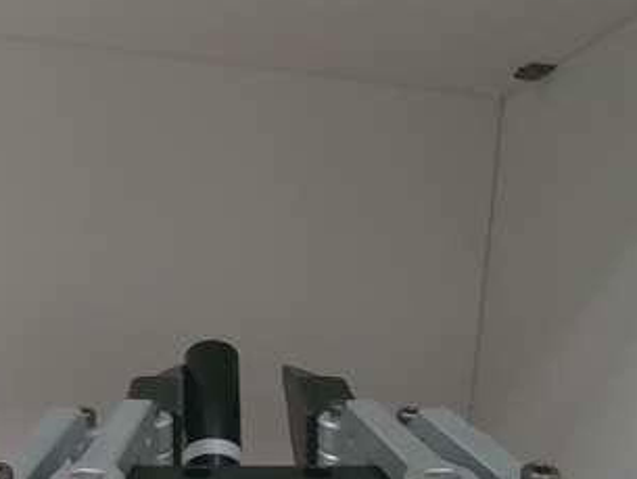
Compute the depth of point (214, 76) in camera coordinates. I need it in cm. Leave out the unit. 38.8
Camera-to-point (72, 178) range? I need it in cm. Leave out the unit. 38.0
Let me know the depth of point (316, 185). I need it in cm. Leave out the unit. 39.4
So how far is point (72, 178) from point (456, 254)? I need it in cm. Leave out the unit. 18.6
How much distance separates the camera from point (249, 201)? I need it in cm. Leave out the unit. 39.0
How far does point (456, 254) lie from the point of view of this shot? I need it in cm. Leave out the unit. 40.1
